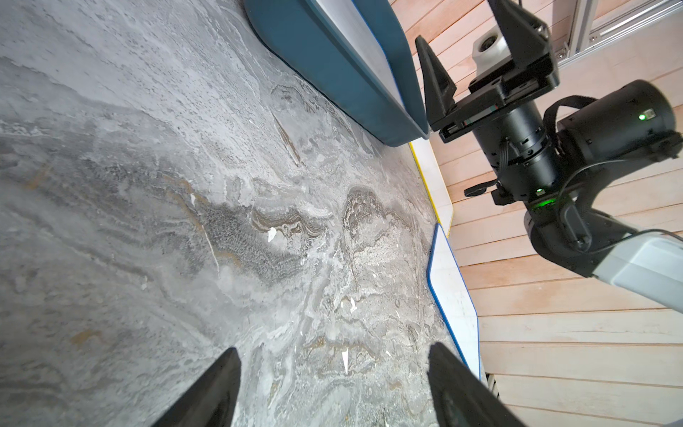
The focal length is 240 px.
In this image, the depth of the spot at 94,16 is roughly 14 centimeters.
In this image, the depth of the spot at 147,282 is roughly 13 centimeters.
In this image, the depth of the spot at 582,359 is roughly 56 centimeters.
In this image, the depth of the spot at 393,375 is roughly 28 centimeters.
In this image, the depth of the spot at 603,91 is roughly 57 centimeters.
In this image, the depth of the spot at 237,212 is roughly 18 centimeters.
